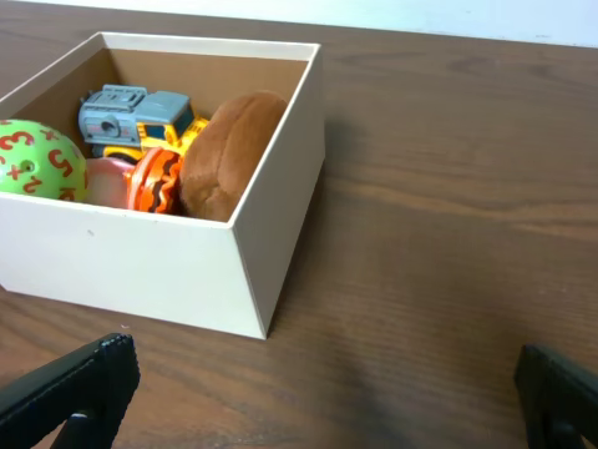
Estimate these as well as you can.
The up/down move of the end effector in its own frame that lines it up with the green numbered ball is 0.6 inches up.
